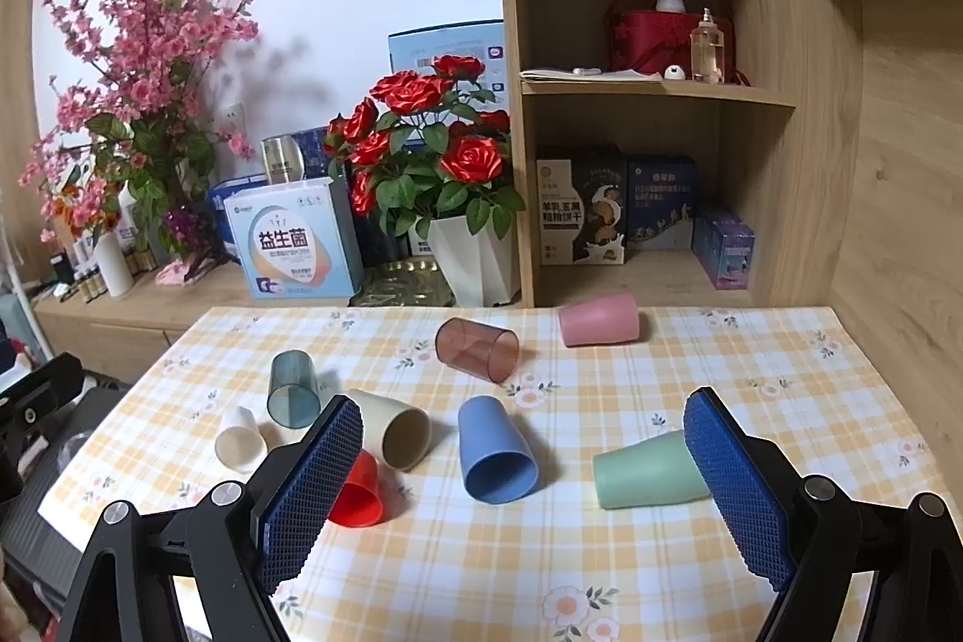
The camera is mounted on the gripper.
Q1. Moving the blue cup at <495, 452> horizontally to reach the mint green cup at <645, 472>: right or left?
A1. right

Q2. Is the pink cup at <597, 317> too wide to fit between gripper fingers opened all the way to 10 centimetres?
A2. no

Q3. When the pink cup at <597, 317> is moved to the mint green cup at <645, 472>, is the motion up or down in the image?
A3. down

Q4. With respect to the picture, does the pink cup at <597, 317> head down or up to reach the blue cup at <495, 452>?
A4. down

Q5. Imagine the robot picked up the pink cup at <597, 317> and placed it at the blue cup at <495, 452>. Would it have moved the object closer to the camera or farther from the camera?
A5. closer

